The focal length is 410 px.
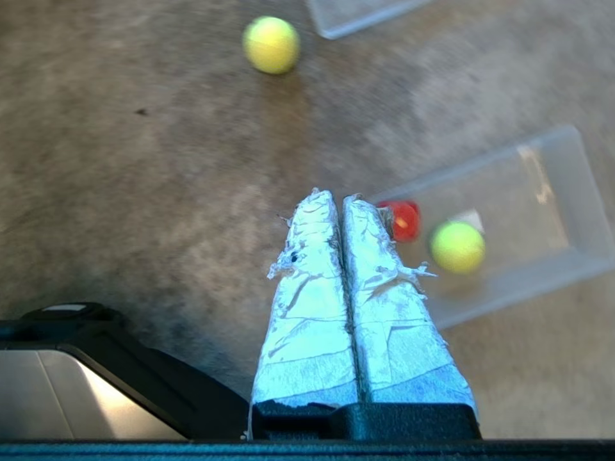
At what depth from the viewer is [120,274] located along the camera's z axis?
593 millimetres

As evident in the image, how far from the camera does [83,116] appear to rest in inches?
22.55

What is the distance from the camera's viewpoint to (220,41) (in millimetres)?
559

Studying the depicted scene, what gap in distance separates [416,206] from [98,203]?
0.440 m

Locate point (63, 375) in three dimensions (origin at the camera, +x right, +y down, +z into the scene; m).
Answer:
(-0.204, 0.121, 0.339)

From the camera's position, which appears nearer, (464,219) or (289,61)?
(289,61)

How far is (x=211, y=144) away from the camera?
0.572m

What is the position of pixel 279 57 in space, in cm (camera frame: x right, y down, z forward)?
(-3.5, -21.6, 51.4)

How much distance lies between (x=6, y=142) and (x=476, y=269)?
689 mm

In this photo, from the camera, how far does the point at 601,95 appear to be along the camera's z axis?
55.4cm

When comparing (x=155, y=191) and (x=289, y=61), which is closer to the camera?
(x=289, y=61)

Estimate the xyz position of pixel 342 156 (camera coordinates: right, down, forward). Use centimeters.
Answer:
(4.8, -10.1, 56.9)

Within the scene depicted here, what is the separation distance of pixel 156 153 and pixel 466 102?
17.00 inches

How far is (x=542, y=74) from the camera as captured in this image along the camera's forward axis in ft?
1.814

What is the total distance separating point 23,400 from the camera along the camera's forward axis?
1.130ft

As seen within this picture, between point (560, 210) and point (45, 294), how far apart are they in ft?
2.436

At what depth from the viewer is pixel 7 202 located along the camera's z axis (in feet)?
1.926

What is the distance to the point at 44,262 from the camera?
0.594 metres

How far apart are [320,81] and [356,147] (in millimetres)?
102

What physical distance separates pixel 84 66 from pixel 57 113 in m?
0.076
